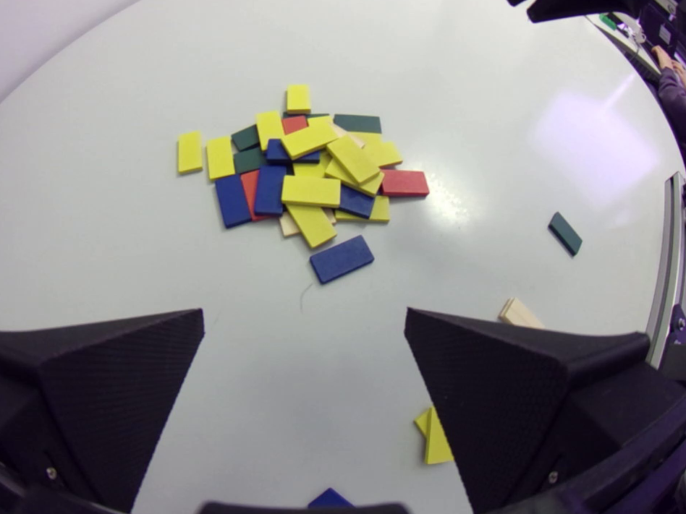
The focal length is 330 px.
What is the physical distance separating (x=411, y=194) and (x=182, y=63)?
0.956ft

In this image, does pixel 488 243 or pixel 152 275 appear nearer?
pixel 152 275

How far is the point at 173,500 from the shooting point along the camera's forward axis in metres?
0.16

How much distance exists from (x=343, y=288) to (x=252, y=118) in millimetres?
174

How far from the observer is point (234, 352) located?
0.21m

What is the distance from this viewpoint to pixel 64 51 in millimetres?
300

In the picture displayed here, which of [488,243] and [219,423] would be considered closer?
[219,423]

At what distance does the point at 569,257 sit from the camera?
264mm

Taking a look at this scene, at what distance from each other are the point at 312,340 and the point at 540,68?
494mm

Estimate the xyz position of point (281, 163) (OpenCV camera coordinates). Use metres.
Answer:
(-0.048, -0.073, 0.248)

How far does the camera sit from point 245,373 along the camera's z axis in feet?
0.67

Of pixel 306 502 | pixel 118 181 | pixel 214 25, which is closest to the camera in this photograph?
pixel 306 502

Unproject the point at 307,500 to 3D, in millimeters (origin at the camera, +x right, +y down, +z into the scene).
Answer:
(-18, 168, 179)

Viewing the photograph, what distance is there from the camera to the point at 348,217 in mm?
244

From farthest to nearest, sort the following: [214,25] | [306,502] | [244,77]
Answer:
[214,25] > [244,77] > [306,502]

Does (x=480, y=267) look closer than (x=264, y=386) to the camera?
No

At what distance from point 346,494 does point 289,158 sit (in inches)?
9.89

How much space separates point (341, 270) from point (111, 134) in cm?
26.4

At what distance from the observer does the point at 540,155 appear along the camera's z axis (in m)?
0.30

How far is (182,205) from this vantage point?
0.24m

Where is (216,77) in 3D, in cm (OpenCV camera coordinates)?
(-12.8, -18.7, 28.8)

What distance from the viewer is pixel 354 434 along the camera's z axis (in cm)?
19.9

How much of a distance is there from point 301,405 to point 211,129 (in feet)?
0.79
